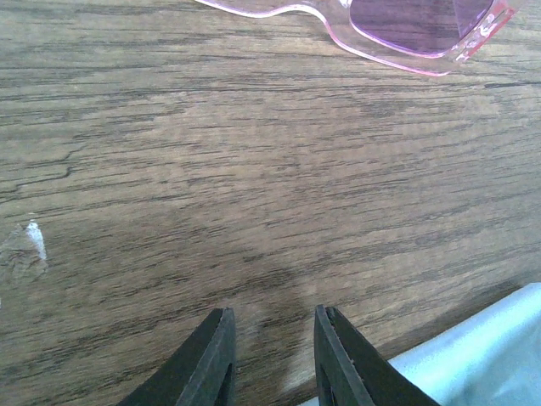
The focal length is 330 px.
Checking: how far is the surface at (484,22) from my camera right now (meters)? 0.124 meters
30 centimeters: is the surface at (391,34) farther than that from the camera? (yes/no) no
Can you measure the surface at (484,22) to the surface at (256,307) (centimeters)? 13.3 centimeters
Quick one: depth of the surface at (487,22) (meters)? 0.124 meters
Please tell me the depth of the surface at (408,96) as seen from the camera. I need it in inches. 5.5 inches
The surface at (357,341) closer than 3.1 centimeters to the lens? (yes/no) no
